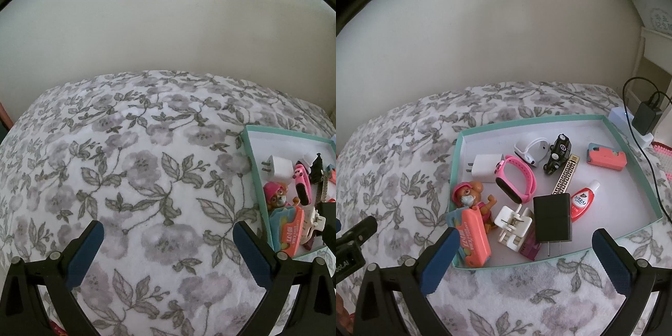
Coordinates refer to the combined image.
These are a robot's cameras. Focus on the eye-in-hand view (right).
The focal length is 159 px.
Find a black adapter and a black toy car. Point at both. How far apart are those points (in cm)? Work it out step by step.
Black adapter: pixel (646, 118), depth ≈ 22.4 cm
Black toy car: pixel (557, 153), depth ≈ 22.5 cm
Difference in the image plane ≈ 20.9 cm
Depth difference = 22.5 − 22.4 = 0.1 cm
Distance = √(difference in the image plane² + depth difference²) = √(20.9² + 0.1²) = 20.9 cm
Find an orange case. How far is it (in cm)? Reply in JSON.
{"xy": [474, 237], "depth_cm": 15.5}
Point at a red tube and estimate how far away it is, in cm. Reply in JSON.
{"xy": [582, 204], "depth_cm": 19.3}
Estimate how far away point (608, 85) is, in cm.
44.7
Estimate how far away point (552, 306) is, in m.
0.148
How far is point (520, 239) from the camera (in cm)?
18.2
